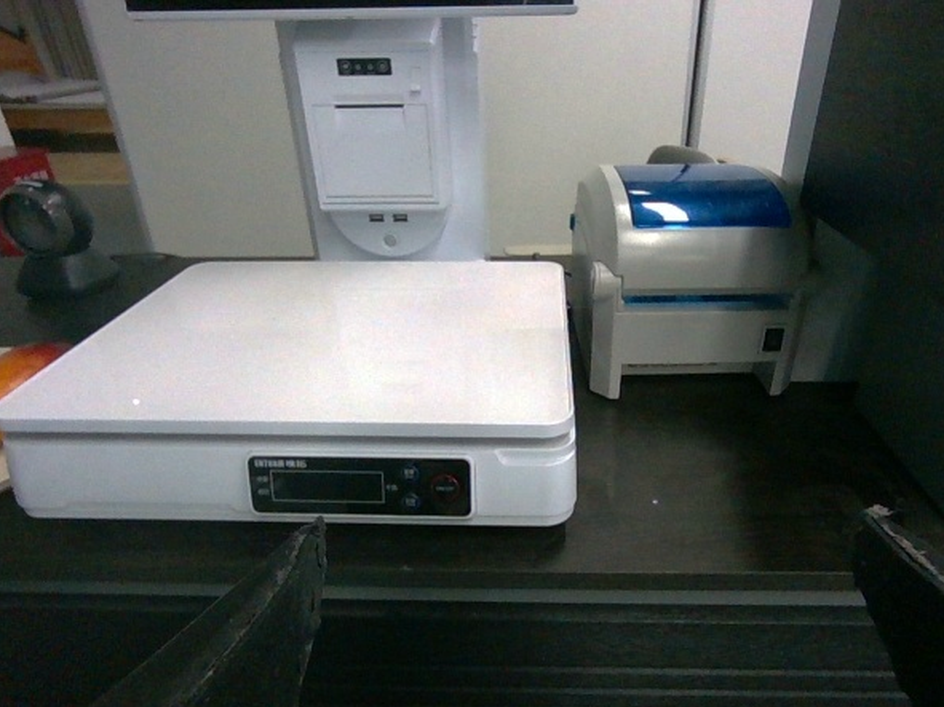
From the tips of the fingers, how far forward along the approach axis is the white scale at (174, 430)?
9.3 inches
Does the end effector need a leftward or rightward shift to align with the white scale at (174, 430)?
left
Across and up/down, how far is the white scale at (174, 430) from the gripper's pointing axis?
left 8.5 inches / down 5.3 inches
